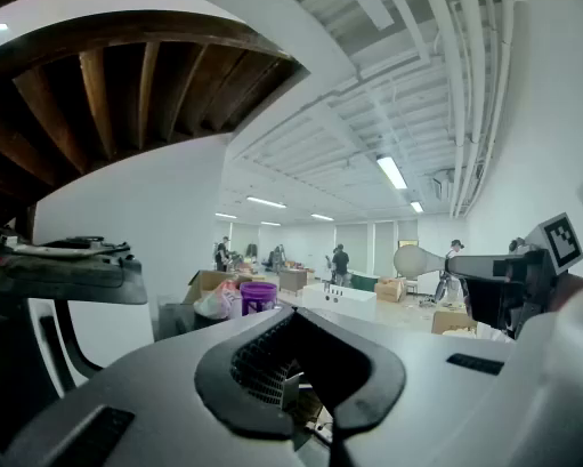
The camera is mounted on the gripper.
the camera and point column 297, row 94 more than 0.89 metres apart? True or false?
true

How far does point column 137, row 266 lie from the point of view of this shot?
0.53 metres

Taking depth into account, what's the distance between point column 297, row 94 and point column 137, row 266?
1.52 metres

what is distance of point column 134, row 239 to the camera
1.24 metres

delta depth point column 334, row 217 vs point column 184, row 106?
4.19 metres

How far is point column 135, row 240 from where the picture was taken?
1.25 metres

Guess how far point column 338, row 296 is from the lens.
3.24 metres

